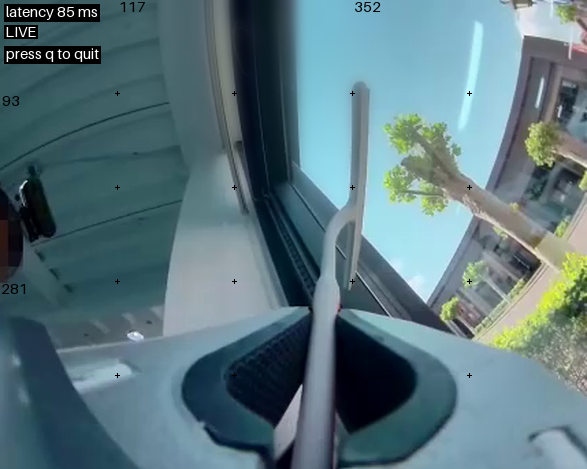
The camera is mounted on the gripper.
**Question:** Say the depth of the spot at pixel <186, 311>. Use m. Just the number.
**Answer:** 0.378

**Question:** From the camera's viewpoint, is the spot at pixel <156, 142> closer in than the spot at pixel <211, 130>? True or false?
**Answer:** False

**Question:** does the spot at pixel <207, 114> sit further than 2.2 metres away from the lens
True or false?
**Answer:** False

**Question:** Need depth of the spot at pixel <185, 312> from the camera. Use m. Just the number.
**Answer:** 0.375

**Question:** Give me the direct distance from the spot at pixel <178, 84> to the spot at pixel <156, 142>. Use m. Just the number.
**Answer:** 0.441

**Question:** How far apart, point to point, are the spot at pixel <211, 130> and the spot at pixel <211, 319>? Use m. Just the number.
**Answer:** 1.014

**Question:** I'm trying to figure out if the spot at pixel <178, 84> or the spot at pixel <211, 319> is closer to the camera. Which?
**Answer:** spot at pixel <211, 319>

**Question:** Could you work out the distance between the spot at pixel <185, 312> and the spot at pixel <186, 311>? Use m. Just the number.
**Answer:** 0.004

